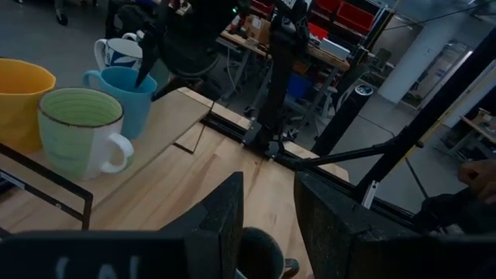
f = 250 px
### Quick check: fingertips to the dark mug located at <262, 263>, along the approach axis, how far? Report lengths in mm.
About 249 mm.

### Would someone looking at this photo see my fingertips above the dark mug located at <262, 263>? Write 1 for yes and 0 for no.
1.

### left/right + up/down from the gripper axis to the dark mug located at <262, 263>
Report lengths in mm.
Shift 12 mm to the right and 300 mm down.

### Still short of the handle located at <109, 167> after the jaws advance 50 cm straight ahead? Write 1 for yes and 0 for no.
0

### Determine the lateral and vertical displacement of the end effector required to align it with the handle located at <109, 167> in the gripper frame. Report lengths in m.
To line the gripper up with the handle located at <109, 167> in its own frame, it should move 0.194 m to the left and 0.088 m down.

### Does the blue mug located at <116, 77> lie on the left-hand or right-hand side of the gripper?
Hmm, left.

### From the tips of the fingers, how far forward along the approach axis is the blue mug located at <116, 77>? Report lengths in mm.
The blue mug located at <116, 77>: 328 mm.

